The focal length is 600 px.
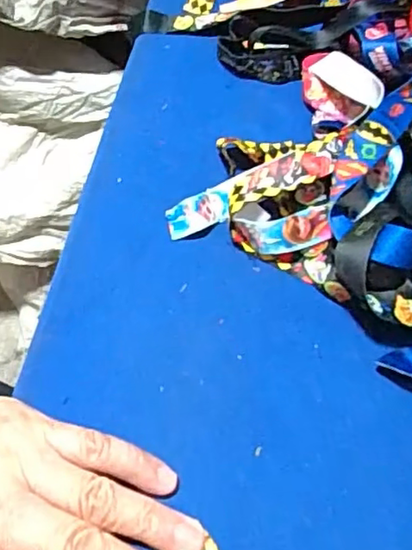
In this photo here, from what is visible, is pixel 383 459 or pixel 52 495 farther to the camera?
pixel 383 459

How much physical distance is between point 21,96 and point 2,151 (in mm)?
108

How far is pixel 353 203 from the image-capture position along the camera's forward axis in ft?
1.179

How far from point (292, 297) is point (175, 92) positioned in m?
0.167

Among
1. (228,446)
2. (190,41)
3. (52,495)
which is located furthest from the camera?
(190,41)

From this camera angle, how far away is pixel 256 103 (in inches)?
15.96

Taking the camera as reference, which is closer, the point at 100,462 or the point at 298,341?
the point at 100,462

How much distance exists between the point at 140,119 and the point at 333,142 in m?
0.131

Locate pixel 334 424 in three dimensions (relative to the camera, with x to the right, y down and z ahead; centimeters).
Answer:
(6.2, 7.2, 31.4)

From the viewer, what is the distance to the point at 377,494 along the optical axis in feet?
0.990

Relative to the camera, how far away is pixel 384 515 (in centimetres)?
29.9

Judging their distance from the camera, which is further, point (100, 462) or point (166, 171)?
point (166, 171)

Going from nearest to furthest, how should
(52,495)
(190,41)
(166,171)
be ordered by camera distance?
(52,495)
(166,171)
(190,41)

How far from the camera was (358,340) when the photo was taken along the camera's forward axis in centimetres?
33.3

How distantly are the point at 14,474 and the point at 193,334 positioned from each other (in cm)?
11.4

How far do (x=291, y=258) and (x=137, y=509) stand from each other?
15.6cm

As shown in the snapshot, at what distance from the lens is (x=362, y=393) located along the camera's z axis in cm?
32.1

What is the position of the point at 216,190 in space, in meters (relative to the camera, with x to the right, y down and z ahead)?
(0.006, -0.052, 0.362)

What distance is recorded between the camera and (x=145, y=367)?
0.322m

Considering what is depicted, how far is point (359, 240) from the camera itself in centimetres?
31.9

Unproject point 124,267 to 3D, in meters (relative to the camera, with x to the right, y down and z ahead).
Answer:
(-0.048, -0.005, 0.348)

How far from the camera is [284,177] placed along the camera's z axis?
1.131 ft

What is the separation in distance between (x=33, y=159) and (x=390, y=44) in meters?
0.753
